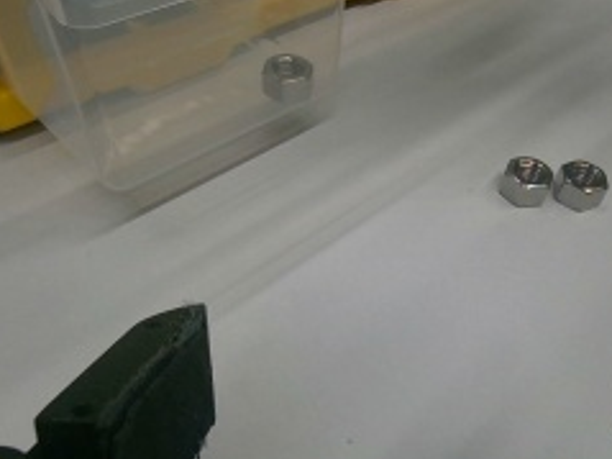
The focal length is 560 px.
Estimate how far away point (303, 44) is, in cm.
24.5
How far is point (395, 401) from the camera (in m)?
0.196
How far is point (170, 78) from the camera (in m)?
0.209
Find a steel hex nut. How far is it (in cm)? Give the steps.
Pixel: (285, 70)
Opposite edges: (286, 55), (286, 103)
Span in pixels = 103 - 55 = 48 px
Physical span ≈ 2.1 cm
Distance from the camera = focal length × physical span / span in pixels = 560 × 2.1 / 48 = 24.5 cm
